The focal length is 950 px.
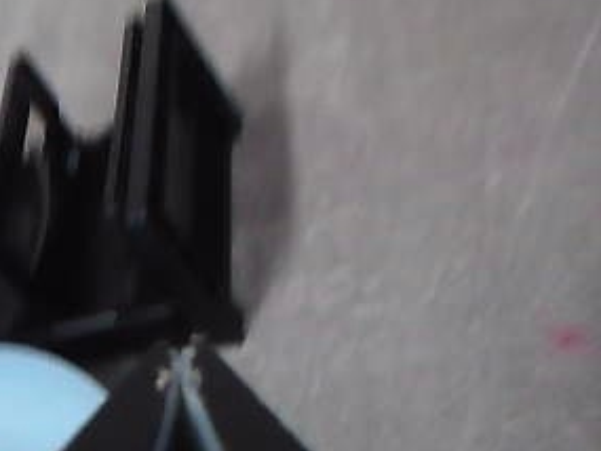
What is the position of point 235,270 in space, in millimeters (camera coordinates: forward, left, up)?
(368, 25, -18)

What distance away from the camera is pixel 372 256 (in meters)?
0.35

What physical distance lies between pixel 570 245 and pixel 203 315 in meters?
0.12

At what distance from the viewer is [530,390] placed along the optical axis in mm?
301

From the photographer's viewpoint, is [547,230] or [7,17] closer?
[547,230]

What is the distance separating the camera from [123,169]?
12.19 inches

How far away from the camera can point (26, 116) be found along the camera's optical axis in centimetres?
36.6

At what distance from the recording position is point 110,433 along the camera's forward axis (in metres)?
0.10

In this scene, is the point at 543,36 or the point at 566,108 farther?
the point at 543,36

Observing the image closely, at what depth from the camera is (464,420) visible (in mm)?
303

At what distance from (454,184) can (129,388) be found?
261mm

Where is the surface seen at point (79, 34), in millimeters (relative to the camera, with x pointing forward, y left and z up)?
(503, 120, 104)

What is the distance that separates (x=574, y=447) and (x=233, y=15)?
267mm

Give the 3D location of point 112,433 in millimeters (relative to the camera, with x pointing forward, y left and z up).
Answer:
(99, 20, -22)

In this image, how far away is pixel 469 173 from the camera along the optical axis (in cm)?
35.8

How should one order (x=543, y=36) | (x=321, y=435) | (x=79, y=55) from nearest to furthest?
1. (x=321, y=435)
2. (x=543, y=36)
3. (x=79, y=55)

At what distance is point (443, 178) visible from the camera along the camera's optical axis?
360mm

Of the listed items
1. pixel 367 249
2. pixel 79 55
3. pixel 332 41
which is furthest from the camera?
pixel 79 55

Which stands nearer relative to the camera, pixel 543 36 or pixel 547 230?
pixel 547 230

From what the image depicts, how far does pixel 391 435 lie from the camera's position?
1.010 feet

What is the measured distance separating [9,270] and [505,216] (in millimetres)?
176

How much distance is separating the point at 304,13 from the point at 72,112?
4.92 inches

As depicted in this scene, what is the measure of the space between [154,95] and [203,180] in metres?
0.05
